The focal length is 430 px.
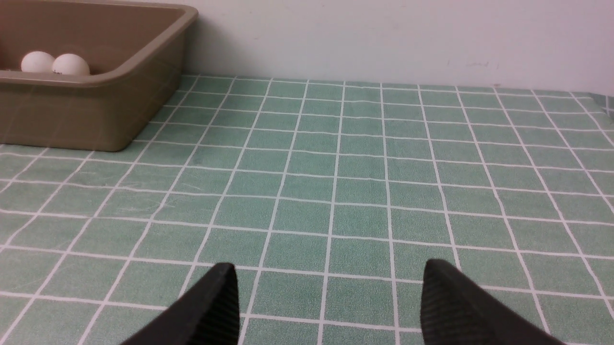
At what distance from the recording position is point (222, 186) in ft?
1.278

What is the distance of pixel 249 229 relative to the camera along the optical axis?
345 mm

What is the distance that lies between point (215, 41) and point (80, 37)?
16.7cm

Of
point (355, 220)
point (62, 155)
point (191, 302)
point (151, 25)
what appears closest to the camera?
point (191, 302)

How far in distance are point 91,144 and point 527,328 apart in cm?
43.5

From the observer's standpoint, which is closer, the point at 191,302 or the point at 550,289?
the point at 191,302

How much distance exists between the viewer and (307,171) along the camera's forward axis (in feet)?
1.344

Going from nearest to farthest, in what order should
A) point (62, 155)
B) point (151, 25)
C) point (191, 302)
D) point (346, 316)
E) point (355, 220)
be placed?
point (191, 302)
point (346, 316)
point (355, 220)
point (62, 155)
point (151, 25)

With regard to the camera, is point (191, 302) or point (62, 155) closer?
point (191, 302)

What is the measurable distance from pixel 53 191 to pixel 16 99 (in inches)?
3.52

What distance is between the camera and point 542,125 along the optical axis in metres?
0.491

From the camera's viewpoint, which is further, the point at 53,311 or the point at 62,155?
the point at 62,155

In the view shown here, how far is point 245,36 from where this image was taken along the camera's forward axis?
0.557m

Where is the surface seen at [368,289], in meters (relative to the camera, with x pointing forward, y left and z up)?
(0.299, -0.036, -0.075)

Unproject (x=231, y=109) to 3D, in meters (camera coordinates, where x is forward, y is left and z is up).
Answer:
(0.508, 0.099, 0.082)

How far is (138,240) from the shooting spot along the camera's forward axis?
13.13 inches

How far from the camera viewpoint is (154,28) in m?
0.536

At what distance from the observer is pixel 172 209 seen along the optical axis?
1.194 ft

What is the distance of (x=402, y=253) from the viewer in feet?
1.069

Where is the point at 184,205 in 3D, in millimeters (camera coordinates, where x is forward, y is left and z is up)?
(368, 111, -21)

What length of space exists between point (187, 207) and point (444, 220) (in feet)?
0.701

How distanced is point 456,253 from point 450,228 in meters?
0.028

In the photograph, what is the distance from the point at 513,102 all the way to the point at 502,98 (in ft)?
0.042
